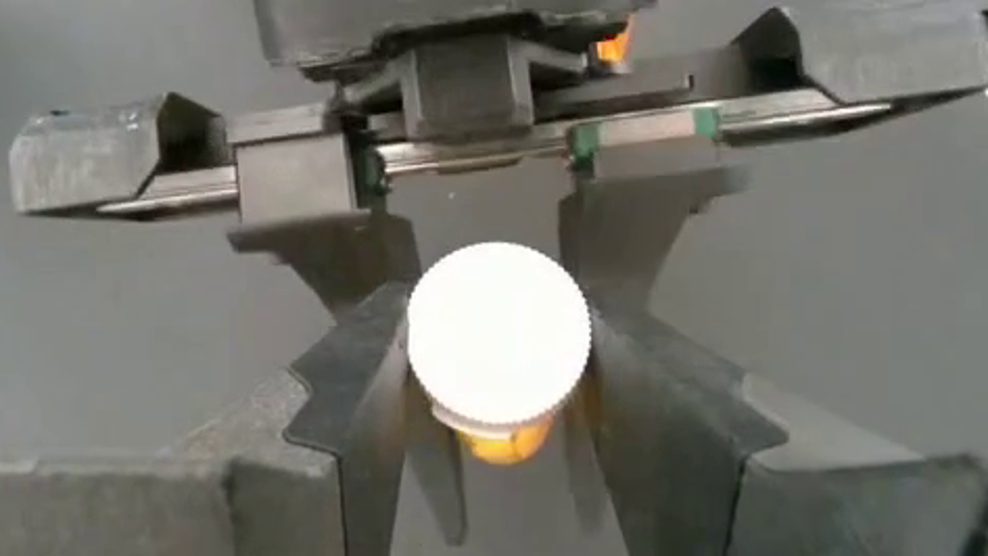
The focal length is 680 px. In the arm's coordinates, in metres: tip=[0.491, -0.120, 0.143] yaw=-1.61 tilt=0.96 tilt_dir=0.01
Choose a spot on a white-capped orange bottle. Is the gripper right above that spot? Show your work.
White-capped orange bottle: at (500, 337)
Going straight down, the gripper lands at: (490, 326)
Error right in the image ≈ 0.000 m
Error up in the image ≈ -0.008 m
Image right, in the arm's axes = (cos(yaw), sin(yaw)) = (cos(-1.61), sin(-1.61)) = (-0.039, -0.999)
Image up, in the arm's axes = (-sin(yaw), cos(yaw)) = (0.999, -0.039)
Move = error right × image right + error up × image up = 0.000 × (-0.039, -0.999) + (-0.008) × (0.999, -0.039) = (-0.008, 0.000) m
New position = tip + move = (0.491, -0.120) + (-0.008, 0.000) = (0.483, -0.120) m
Length of the move = √((-0.008)² + 0.000²) = 0.008 m
Lined up (within 0.02 m)? 0.008 < 0.02, so yes
